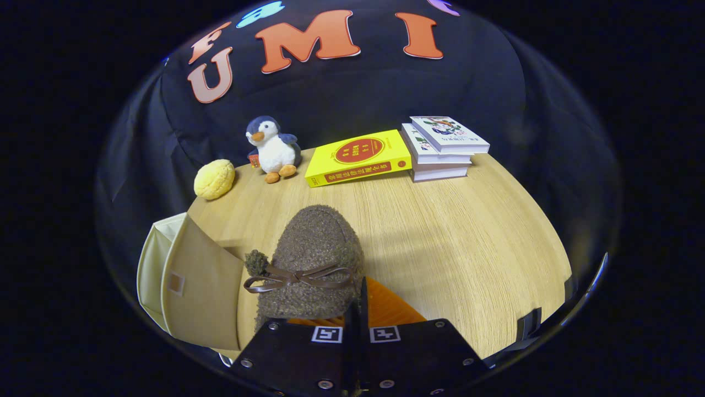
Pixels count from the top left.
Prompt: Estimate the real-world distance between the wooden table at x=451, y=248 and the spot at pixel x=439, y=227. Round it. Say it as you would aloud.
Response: Five centimetres.

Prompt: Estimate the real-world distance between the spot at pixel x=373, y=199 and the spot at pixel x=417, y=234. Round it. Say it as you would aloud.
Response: Thirteen centimetres.

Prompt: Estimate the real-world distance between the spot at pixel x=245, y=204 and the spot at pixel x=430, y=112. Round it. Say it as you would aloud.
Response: Seventy-four centimetres.

